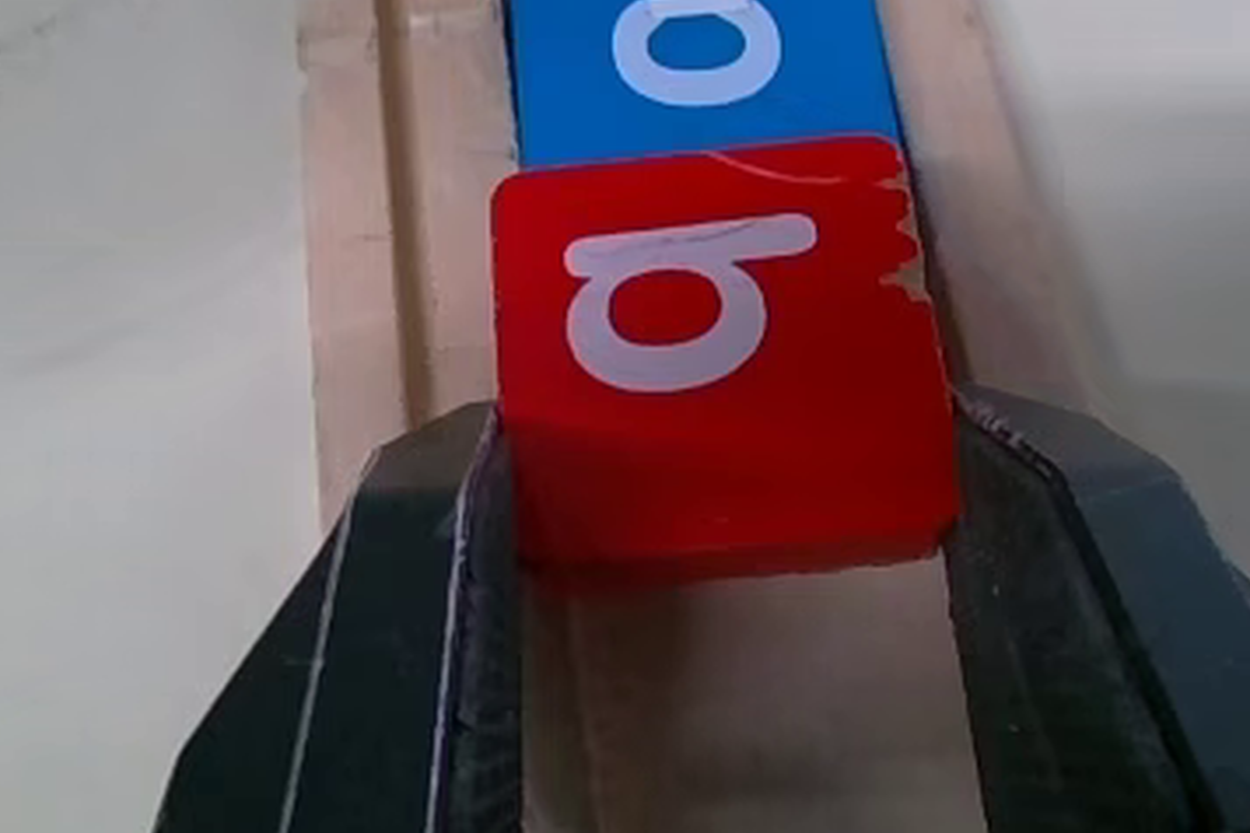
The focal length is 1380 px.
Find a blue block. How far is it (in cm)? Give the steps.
Location: (698, 26)
Edges: (517, 43), (873, 14)
Apparent span = √((873 - 517)² + (43 - 14)²) = 357 px
Physical span ≈ 3.0 cm
Depth = focal length · physical span / apparent span = 1380 · 3.0 / 357 = 11.6 cm
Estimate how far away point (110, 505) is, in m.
0.112
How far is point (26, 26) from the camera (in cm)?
13.3
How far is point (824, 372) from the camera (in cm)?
9.6
